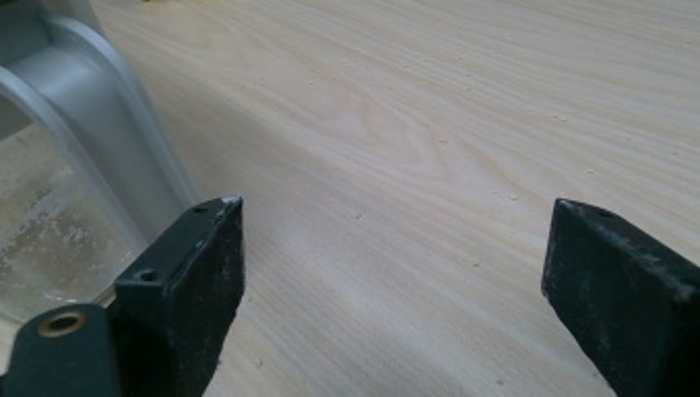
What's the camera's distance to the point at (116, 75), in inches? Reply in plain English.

The camera is 4.1 inches from the point at (116, 75).

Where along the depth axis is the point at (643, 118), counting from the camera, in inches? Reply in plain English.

The point at (643, 118) sits about 8.2 inches away.

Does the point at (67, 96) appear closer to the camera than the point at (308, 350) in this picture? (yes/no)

yes

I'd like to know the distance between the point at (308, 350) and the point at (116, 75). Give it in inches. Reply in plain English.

Somewhere around 3.7 inches.

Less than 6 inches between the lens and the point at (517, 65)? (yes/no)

no

